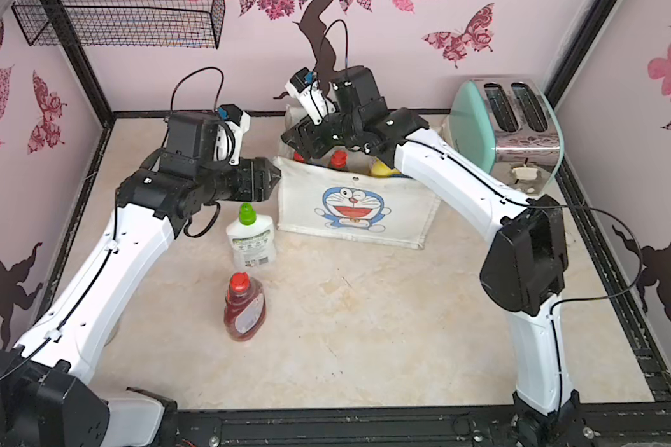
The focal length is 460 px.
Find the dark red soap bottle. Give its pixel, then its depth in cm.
(244, 308), 77.4 cm
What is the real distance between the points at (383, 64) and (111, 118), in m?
0.740
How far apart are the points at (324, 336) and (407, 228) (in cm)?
26.9
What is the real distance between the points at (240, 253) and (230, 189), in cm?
26.3
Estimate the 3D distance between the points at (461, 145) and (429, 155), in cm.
51.6
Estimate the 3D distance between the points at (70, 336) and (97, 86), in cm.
88.9
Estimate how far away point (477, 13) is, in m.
1.083
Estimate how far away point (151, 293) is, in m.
0.931
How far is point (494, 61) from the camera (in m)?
1.187
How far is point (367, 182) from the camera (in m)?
0.816
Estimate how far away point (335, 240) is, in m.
0.991
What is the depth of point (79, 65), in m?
1.107
